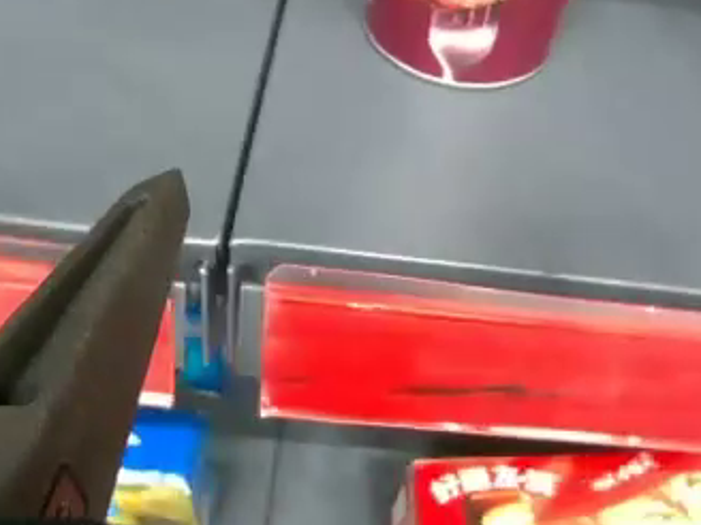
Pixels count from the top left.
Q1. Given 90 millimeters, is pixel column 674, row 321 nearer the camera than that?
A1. no

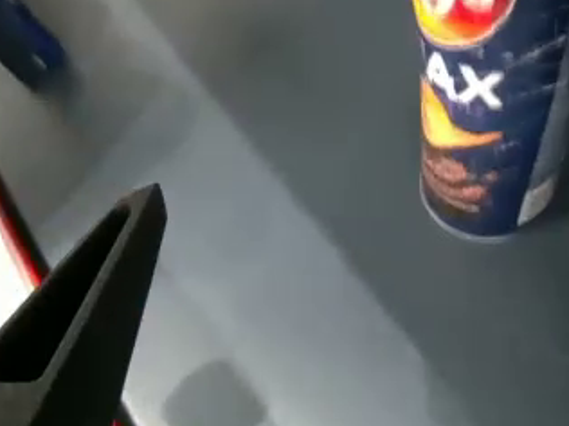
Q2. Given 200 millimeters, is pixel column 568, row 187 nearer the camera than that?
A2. no

